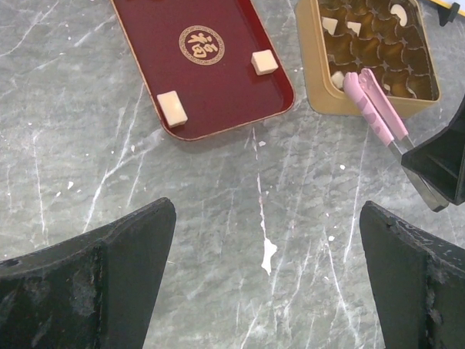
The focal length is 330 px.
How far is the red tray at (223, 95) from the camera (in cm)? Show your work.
Physical size ~ 16.7 cm
Edges: (139, 68), (259, 18)
Size in pixels = sqrt((259 - 139)**2 + (68 - 18)**2) = 130 px
Depth = focal length * physical size / size in pixels = 330 * 16.7 / 130 = 42.4 cm
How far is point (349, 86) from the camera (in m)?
0.37
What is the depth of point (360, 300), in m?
0.40
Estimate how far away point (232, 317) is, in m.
0.34
